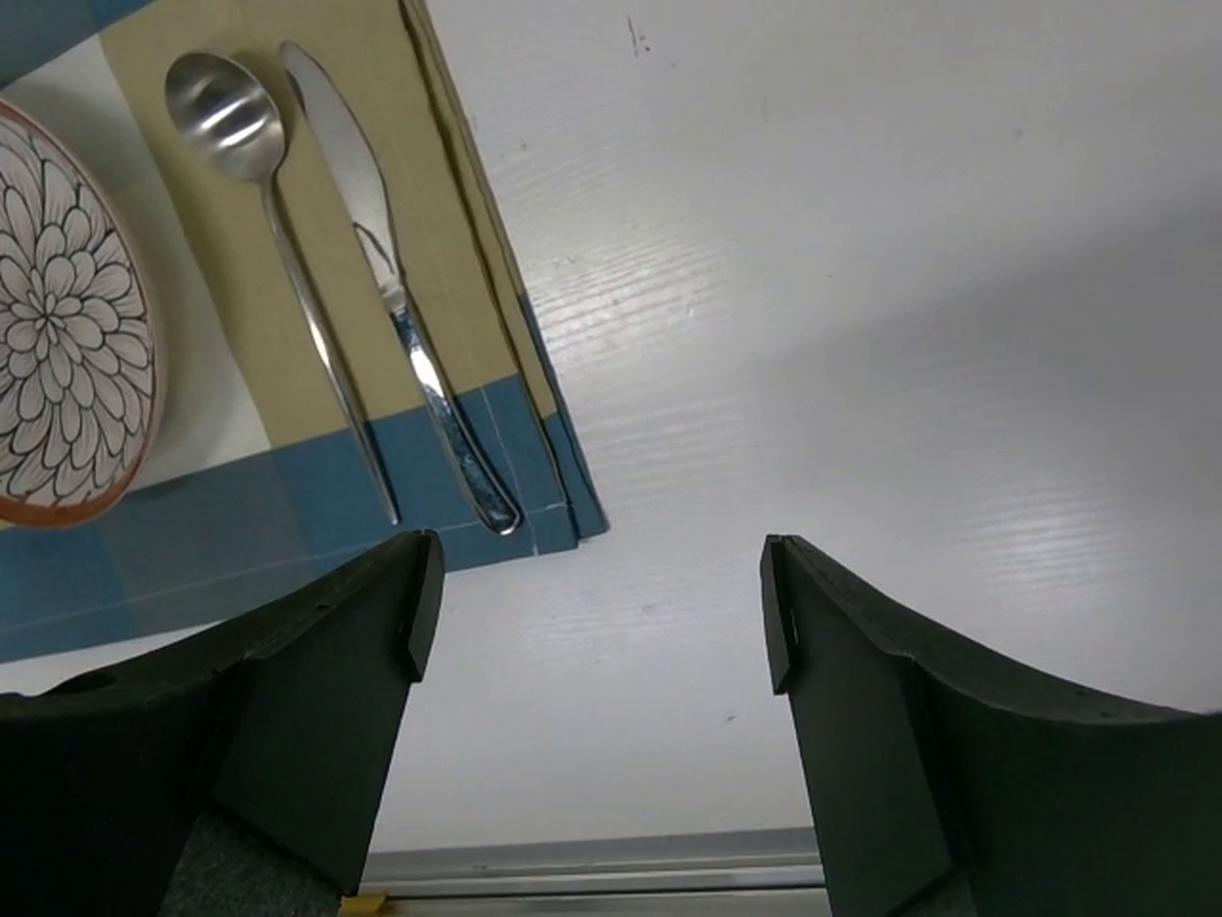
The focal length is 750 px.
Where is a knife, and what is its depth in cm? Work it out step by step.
Location: (340, 138)
Edge pixels: (304, 52), (505, 534)
Span in the image = √((505 - 304)² + (534 - 52)²) = 522 px
Physical span ≈ 21.6 cm
Distance from the camera = focal length · physical span / span in the image = 750 · 21.6 / 522 = 31.0 cm
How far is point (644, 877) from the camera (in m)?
0.37
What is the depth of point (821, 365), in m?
0.28
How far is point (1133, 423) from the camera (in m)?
0.26
